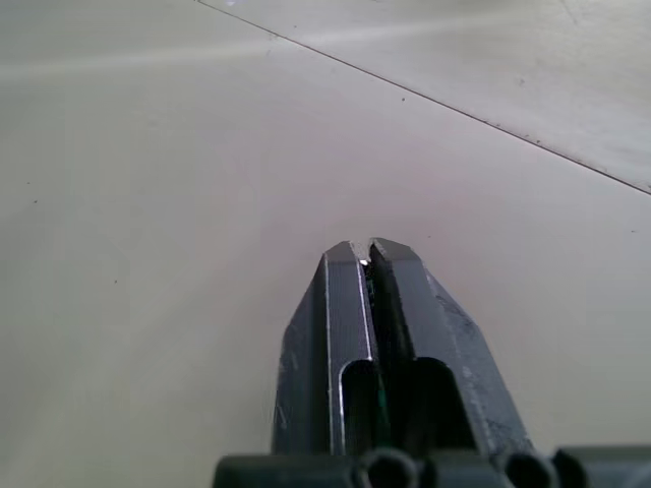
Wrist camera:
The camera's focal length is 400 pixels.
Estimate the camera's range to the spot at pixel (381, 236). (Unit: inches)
about 4.7 in

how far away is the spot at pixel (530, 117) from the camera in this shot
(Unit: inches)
about 6.1 in

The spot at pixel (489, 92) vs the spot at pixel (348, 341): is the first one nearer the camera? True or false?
false

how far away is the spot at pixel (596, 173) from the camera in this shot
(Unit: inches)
about 5.2 in

